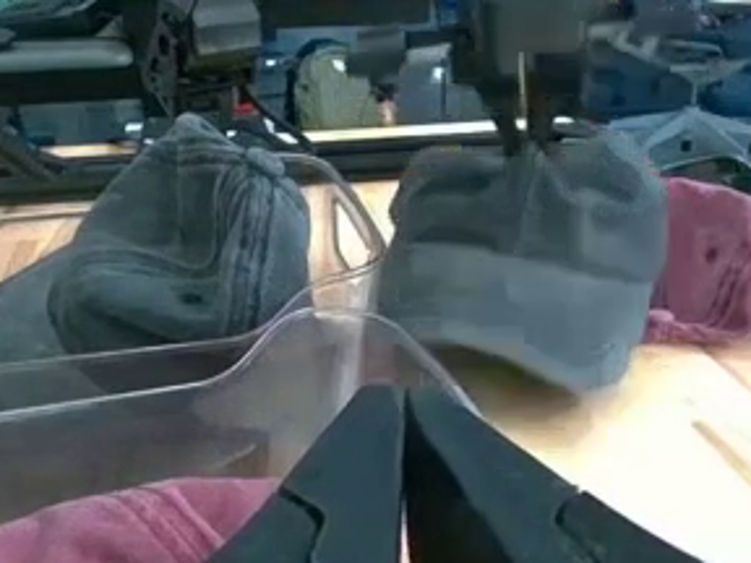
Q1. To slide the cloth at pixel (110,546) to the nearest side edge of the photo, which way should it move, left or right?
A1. left

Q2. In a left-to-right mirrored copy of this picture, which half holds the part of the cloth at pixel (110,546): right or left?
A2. right

